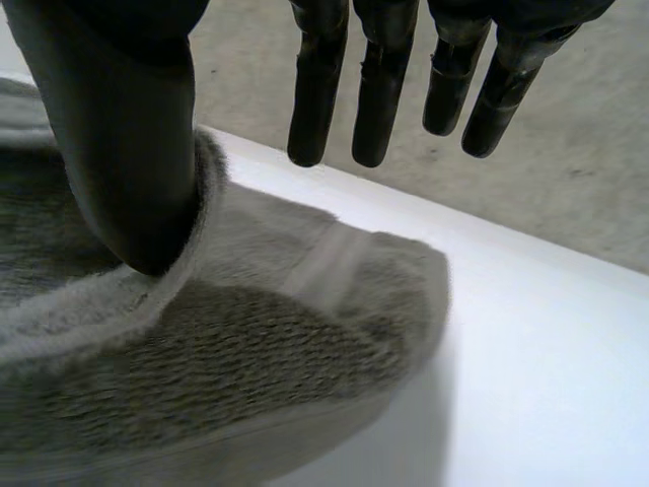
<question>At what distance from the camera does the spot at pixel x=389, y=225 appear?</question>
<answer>50.0 cm</answer>
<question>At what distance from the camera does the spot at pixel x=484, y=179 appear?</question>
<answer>61.3 cm</answer>
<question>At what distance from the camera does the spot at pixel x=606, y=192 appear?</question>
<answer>56.1 cm</answer>
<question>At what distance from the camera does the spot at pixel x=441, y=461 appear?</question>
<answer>21.2 cm</answer>
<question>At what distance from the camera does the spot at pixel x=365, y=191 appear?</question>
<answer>61.3 cm</answer>
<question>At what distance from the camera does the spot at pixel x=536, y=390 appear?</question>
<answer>28.1 cm</answer>
